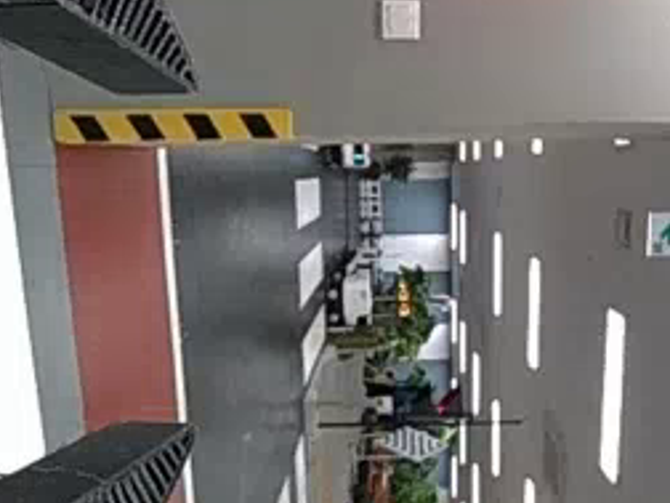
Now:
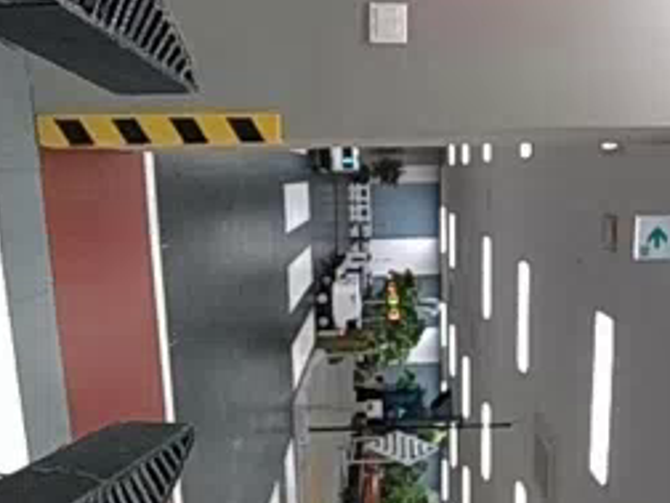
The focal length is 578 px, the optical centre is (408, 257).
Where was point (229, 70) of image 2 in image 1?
[241, 67]
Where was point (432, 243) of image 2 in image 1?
[442, 240]
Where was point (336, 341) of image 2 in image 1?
[346, 338]
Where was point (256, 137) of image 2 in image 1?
[268, 132]
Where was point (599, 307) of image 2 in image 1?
[611, 304]
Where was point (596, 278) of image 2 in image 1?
[608, 275]
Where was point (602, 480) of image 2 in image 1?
[612, 478]
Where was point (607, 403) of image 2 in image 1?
[618, 401]
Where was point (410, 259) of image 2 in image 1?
[421, 256]
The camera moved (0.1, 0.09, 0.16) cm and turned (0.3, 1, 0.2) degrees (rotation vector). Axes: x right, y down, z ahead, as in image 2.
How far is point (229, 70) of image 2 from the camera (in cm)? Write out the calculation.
Match in image 1: (241, 67)
Lens distortion: small
With the camera's turn undone = (241, 67) rotated by (-0.3, -1, -0.2) degrees = (230, 70)
Disparity in x = 230 - 229 = 1 px, too small to triangulate
Depth by eye ≈ 188.3 cm
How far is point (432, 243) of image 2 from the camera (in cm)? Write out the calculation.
Match in image 1: (442, 240)
Lens distortion: small
With the camera's turn undone = (442, 240) rotated by (-0.3, -1, -0.2) degrees = (432, 243)
Disparity in x = 432 - 432 = 0 px, too small to triangulate
Depth by eye ≈ 960.5 cm
